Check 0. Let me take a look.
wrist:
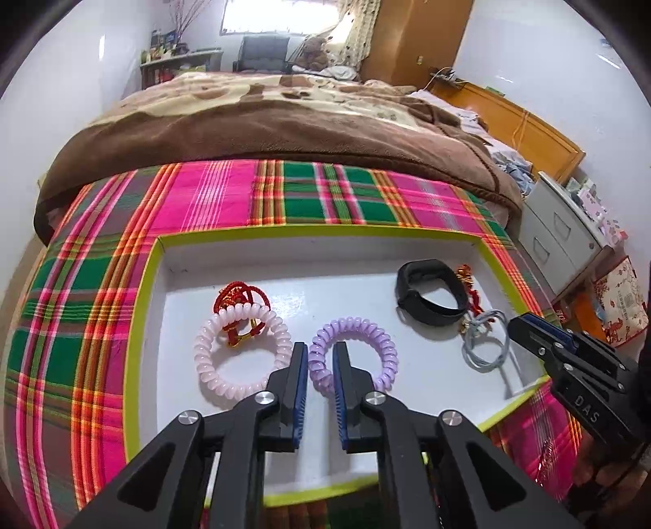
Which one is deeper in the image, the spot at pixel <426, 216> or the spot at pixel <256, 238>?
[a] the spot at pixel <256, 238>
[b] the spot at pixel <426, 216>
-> b
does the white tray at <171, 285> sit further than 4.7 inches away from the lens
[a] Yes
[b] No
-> a
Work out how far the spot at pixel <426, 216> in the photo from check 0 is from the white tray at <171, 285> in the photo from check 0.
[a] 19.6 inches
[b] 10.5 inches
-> b
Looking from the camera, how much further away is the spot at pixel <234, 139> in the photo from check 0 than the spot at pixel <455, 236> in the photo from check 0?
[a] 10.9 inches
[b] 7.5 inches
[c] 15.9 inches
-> a
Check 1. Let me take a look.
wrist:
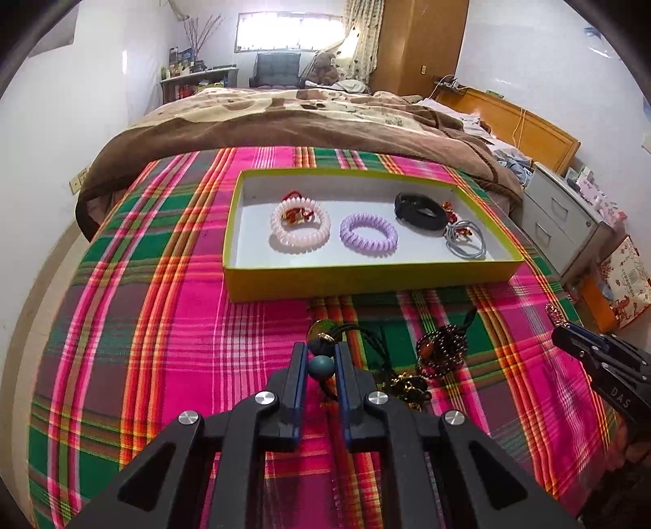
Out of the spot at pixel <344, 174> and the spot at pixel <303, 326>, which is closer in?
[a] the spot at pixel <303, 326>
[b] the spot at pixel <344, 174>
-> a
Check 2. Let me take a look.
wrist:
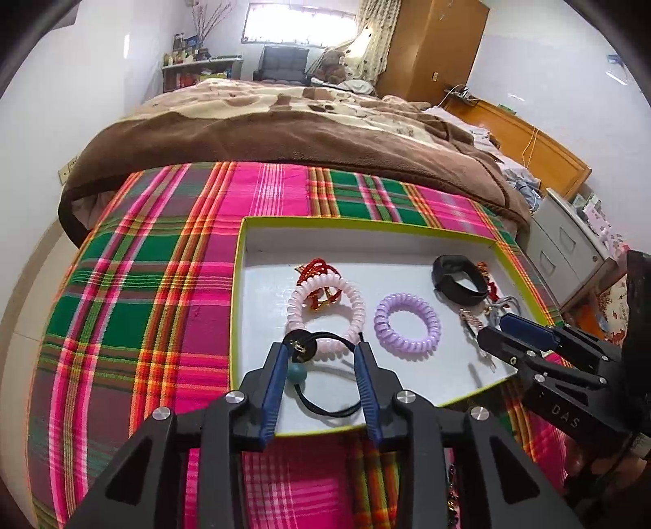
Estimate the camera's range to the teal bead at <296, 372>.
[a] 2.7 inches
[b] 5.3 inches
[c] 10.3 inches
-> b
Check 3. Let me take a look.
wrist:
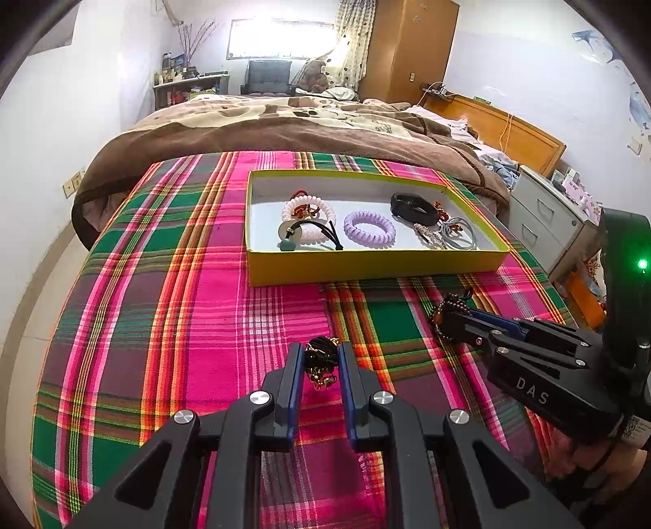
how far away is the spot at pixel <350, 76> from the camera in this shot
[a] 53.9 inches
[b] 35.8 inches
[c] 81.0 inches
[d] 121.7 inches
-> c
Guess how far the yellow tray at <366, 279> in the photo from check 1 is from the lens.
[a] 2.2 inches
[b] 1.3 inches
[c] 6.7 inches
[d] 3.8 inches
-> c
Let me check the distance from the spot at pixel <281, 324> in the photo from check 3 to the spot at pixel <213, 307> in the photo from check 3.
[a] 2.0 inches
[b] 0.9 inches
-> a
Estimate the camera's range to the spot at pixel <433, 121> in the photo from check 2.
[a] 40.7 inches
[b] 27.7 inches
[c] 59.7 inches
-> a
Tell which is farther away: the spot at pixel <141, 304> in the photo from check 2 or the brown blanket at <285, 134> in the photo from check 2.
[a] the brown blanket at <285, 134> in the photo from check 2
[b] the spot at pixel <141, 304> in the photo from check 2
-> a
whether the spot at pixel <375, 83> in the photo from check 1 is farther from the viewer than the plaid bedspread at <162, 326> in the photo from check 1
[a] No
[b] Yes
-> b
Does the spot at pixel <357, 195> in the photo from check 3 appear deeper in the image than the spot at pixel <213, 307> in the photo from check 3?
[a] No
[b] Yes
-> b
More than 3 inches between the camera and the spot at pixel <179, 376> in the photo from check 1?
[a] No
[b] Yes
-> b
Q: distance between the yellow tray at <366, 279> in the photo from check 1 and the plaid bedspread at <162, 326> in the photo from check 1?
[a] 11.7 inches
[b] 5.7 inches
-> b
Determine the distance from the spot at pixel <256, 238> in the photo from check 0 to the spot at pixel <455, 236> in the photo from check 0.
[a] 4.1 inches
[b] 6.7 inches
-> b
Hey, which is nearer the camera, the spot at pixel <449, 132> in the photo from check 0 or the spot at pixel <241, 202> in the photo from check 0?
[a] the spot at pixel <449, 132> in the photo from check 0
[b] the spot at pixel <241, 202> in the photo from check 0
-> b
